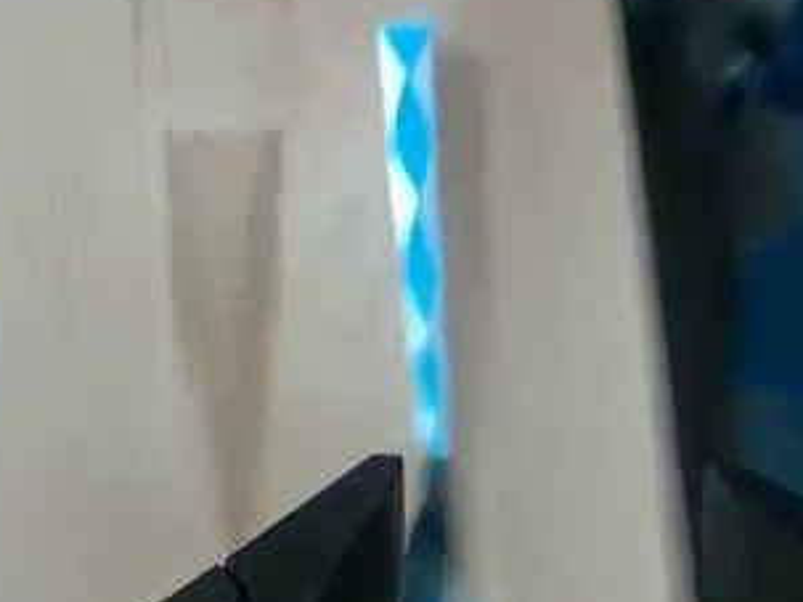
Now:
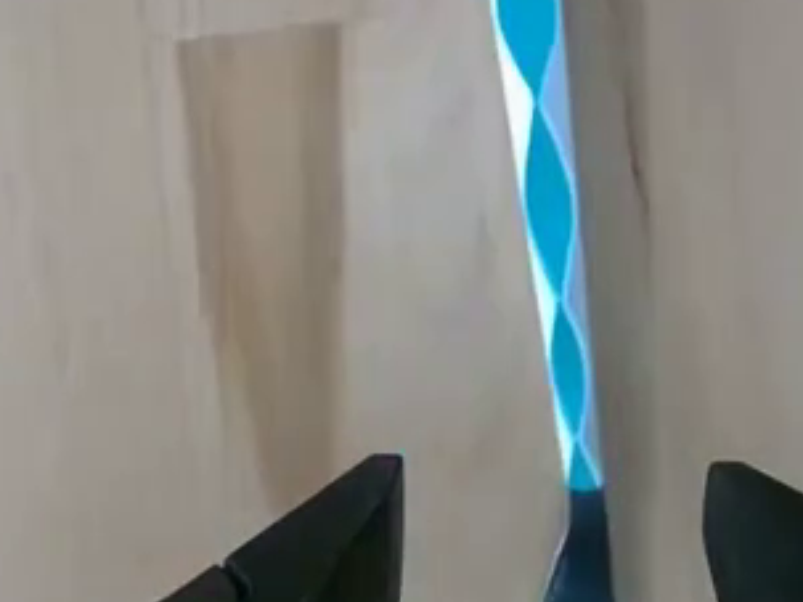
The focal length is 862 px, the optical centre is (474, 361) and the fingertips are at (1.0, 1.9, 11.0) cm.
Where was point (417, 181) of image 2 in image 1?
[329, 252]
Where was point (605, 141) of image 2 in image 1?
[460, 244]
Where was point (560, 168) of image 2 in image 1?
[431, 259]
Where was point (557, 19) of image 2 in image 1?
[431, 158]
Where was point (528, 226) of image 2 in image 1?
[405, 294]
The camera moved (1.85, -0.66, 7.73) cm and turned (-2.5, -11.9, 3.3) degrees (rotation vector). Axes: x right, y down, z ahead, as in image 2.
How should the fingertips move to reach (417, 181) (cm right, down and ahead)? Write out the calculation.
Match in image 1: (329, 252)
Lens distortion: small
With the camera's turn undone = (329, 252) rotated by (2.5, 11.9, -3.3) degrees = (502, 219)
Disparity in x = 502 - 417 = 85 px
Pixels from centre = 502 - 474 = 28 px
Depth = (focal length × move right - pixels from centre × move ahead) / disparity = (862 × 1.85 - 28 × 7.73) / 85 = (1594.7 - 216.44) / 85 = 1378.26 / 85 = 16.2 cm
Right of the camera = (x - centre x) × depth / focal length = (417 - 474) × 16.2 / 862 = -1.1 cm
Down from the camera = (y - centre y) × depth / focal length = (181 - 361) × 16.2 / 862 = -3.4 cm
From the fingertips = (right, down, depth) - fingertips = (-1.1, -3.4, 16.2) - (1.0, 1.9, 11.0) = (-2.1, -5.3, 5.2) cm
Is that point where the fingertips would close? no
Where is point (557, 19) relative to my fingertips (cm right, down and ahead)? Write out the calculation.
Match in image 1: (431, 158)
Lens distortion: small
With the camera's turn undone = (431, 158) rotated by (2.5, 11.9, -3.3) degrees = (599, 113)
Disparity in y = 113 - 19 = 94 px
Pixels from centre = 113 - 361 = -248 px
Depth = (focal length × move down - pixels from centre × move ahead) / disparity = (862 × (-0.66) - (-248) × 7.73) / 94 = (-568.92 - (-1917.04)) / 94 = 1348.12 / 94 = 14.3 cm
Right of the camera = (x - centre x) × depth / focal length = (557 - 474) × 14.3 / 862 = 1.4 cm
Down from the camera = (y - centre y) × depth / focal length = (19 - 361) × 14.3 / 862 = -5.7 cm
From the fingertips = (right, down, depth) - fingertips = (1.4, -5.7, 14.3) - (1.0, 1.9, 11.0) = (0.4, -7.6, 3.3) cm
Is that point where the fingertips would close? no
